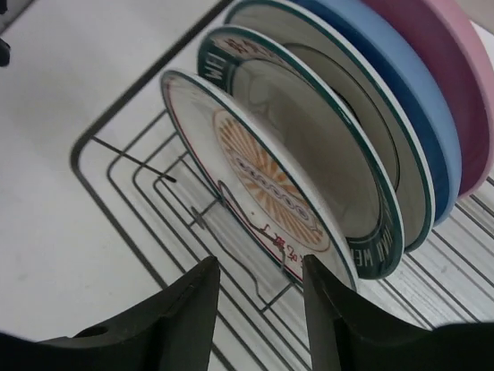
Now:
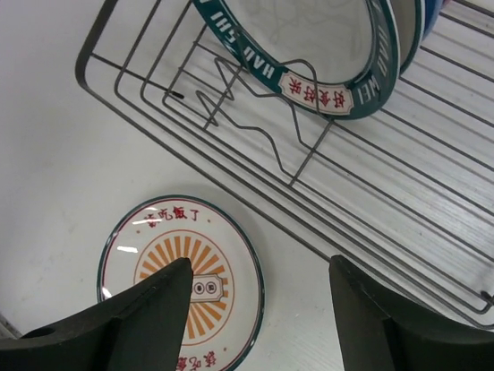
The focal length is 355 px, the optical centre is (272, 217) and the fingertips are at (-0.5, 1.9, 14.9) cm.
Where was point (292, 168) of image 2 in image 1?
[266, 297]
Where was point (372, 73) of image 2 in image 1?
[370, 247]
